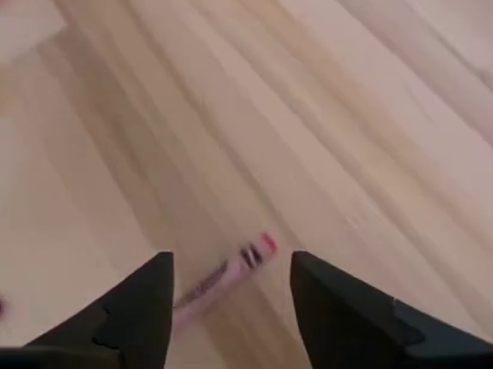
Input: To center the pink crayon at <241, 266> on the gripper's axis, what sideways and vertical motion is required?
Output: 7 mm right, 27 mm down
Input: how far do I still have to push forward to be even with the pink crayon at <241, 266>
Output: 45 mm
